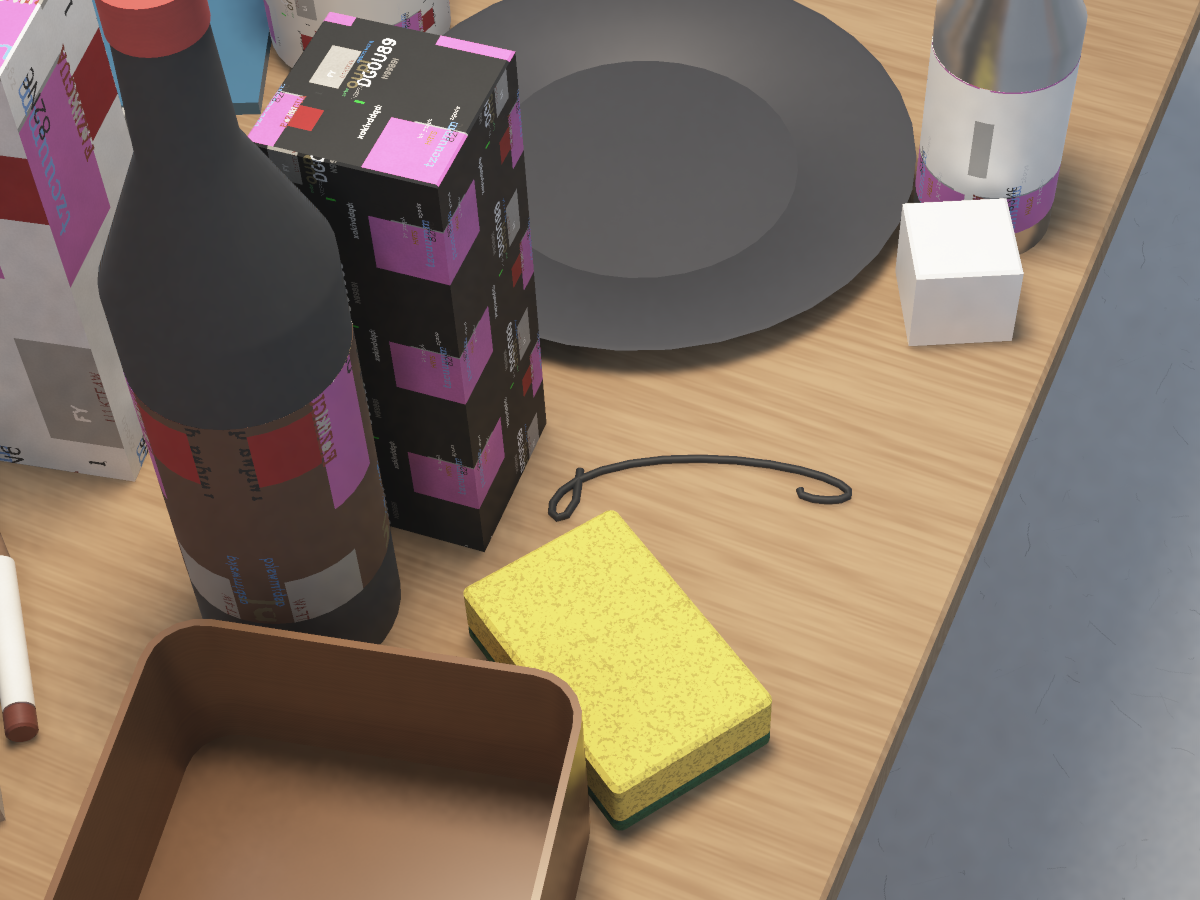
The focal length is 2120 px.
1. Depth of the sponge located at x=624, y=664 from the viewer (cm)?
75.7 cm
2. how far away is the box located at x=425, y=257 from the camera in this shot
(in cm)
70.0 cm
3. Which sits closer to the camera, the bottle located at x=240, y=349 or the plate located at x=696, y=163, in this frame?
the bottle
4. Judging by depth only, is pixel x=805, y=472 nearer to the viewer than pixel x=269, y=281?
no
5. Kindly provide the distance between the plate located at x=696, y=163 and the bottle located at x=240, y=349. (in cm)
35.5 cm
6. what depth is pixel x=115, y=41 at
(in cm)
58.3 cm
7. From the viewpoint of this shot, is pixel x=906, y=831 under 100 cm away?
no
